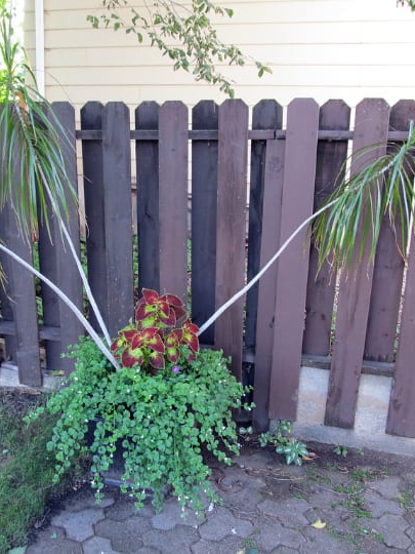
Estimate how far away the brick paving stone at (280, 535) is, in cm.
211.1
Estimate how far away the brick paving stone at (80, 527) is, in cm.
220.1
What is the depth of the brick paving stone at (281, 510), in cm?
226.0
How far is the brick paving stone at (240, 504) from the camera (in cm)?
232.4
